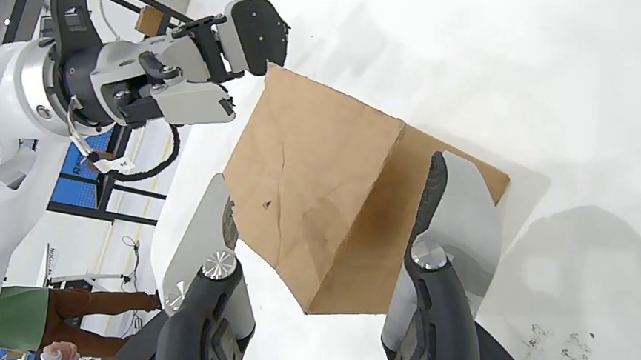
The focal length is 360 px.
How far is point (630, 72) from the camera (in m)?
0.13
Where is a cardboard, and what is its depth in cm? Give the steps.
Pixel: (326, 177)
Opposite edges: (304, 309), (393, 117)
Apparent span = √((393 - 304)² + (309 - 117)²) = 212 px
Physical span ≈ 7.9 cm
Distance from the camera = focal length × physical span / apparent span = 360 × 7.9 / 212 = 13.4 cm
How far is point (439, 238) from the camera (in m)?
0.09
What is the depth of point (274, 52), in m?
0.28
